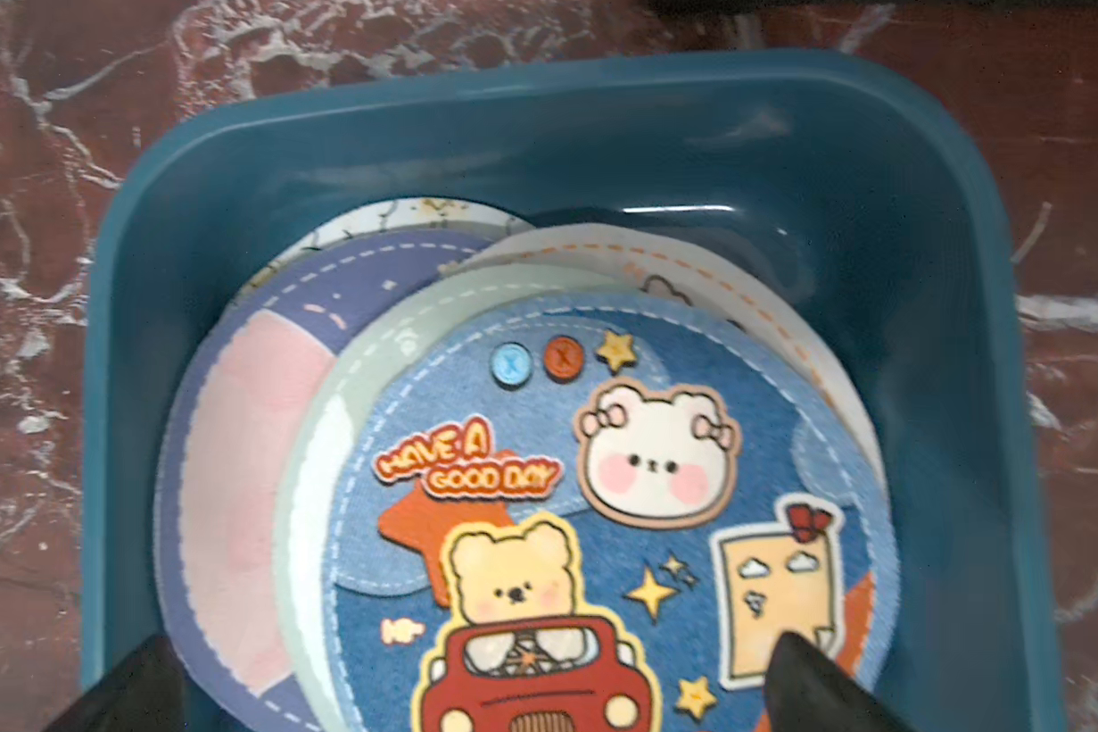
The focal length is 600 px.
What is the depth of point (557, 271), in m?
0.21
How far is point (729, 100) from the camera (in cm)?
16.6
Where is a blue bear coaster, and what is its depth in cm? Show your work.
Pixel: (611, 505)
Endpoints: (323, 579), (898, 579)
Span in the image = 898 - 323 = 575 px
Actual span ≈ 18.4 cm
Depth = focal length * actual span / span in the image = 600 * 18.4 / 575 = 19.2 cm
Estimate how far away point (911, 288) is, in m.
0.17
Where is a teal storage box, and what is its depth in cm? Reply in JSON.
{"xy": [783, 156], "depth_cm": 18.6}
